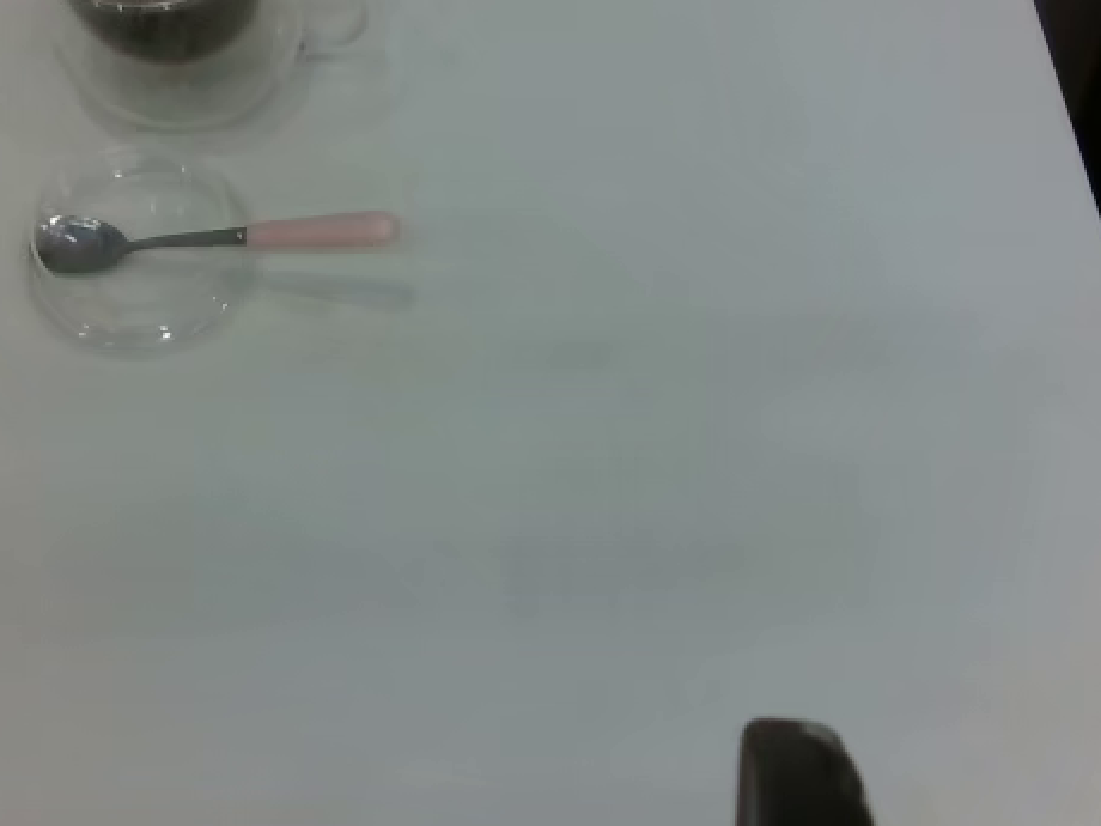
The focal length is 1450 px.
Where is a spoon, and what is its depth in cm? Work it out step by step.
Pixel: (77, 245)
Opposite edges: (34, 245), (391, 240)
Size in pixels = sqrt((391 - 34)^2 + (245 - 240)^2) = 357 px
Actual size ≈ 13.5 cm
Distance from the camera = focal length * actual size / size in pixels = 1450 * 13.5 / 357 = 54.8 cm
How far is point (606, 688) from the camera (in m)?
0.48
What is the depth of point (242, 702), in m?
0.47
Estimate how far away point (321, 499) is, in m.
0.51
